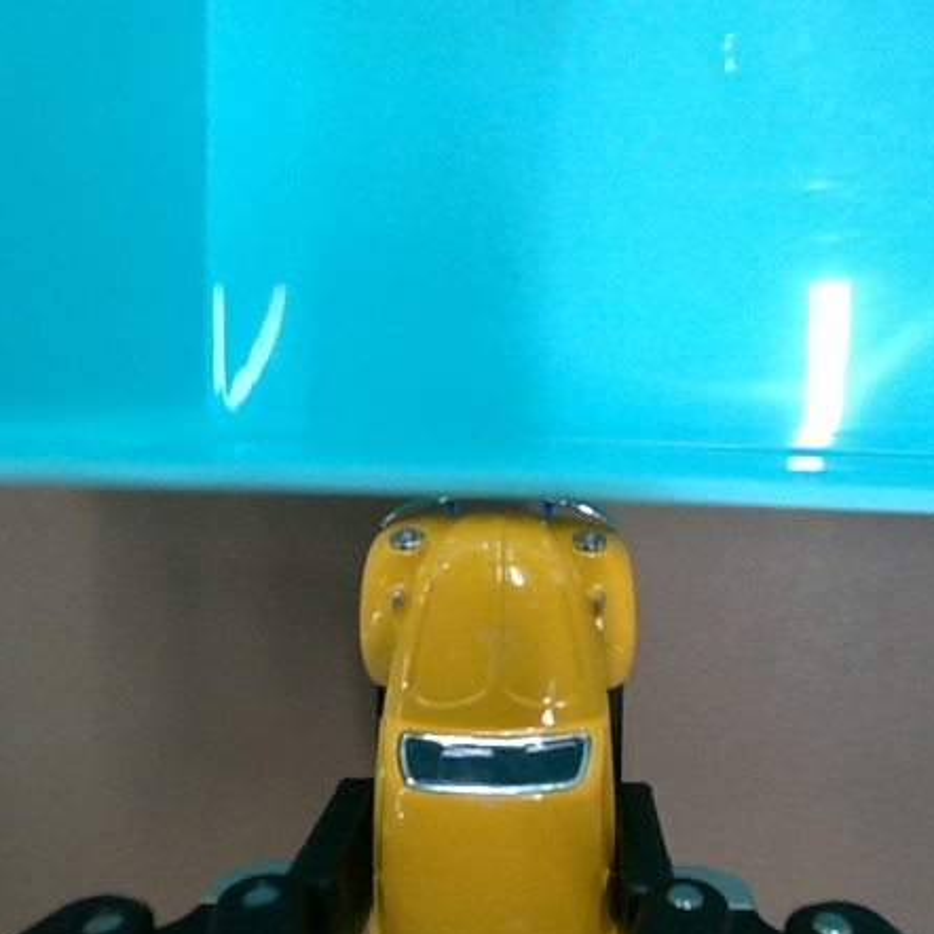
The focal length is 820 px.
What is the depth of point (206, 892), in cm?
25.1
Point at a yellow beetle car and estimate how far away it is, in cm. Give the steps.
Location: (499, 613)
Opposite edges: (379, 757), (613, 757)
Span in the image = 613 - 379 = 234 px
Actual span: about 3.8 cm
Depth = focal length * actual span / span in the image = 820 * 3.8 / 234 = 13.3 cm
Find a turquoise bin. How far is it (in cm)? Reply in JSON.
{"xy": [873, 254], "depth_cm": 21.8}
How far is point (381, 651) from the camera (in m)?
0.144
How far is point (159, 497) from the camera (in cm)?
24.1
